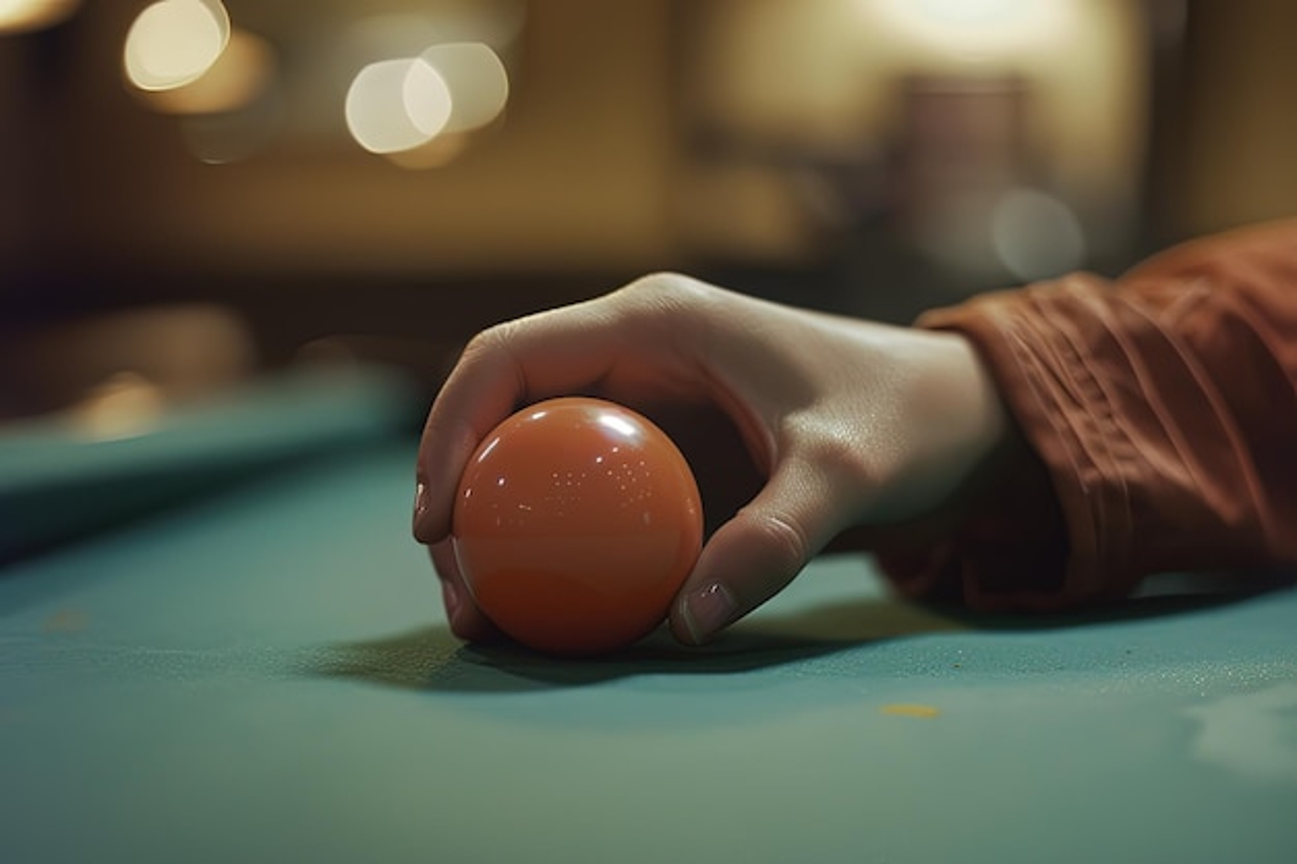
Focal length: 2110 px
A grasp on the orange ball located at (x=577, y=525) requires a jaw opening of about 5.7 centimeters.
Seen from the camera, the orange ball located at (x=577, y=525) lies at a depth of 46.6 centimeters.
